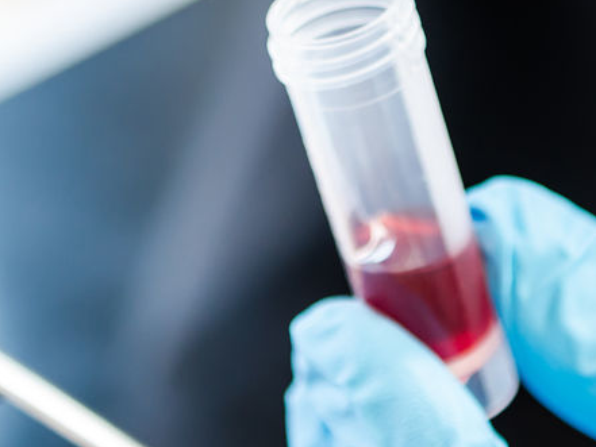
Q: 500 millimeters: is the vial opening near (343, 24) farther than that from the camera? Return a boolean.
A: False
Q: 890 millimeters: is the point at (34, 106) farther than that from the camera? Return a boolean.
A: False
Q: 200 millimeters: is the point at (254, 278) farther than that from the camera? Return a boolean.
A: True
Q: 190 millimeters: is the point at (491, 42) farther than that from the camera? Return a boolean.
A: True
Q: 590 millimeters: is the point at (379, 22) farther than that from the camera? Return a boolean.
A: False
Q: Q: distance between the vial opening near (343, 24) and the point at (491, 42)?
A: The Euclidean distance from the vial opening near (343, 24) to the point at (491, 42) measures 12.7 centimeters.
